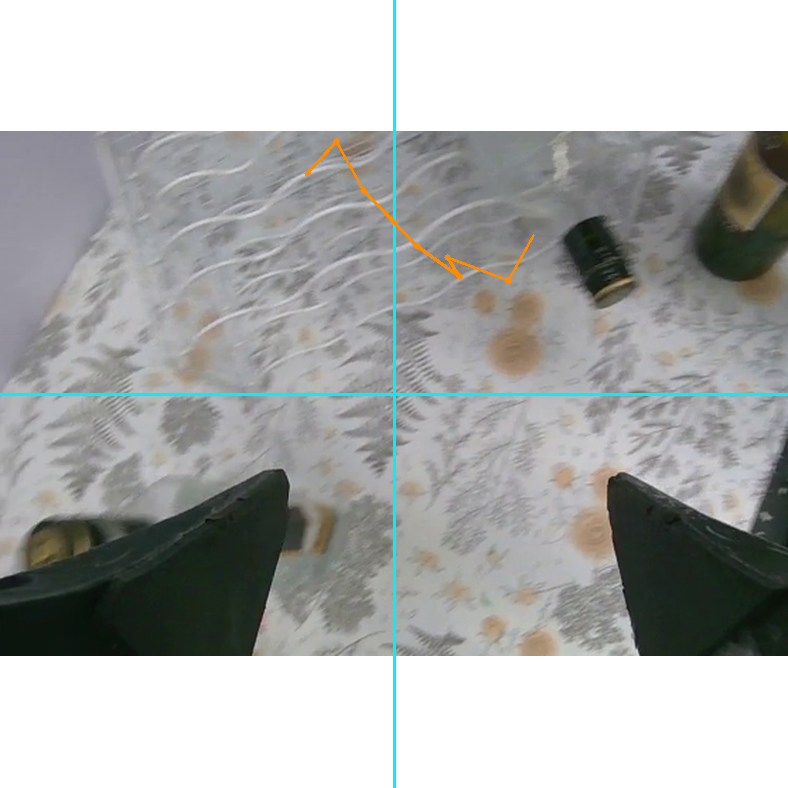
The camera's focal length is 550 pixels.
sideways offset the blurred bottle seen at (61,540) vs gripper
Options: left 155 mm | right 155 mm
left 155 mm
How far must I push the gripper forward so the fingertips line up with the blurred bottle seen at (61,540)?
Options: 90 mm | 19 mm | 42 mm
19 mm
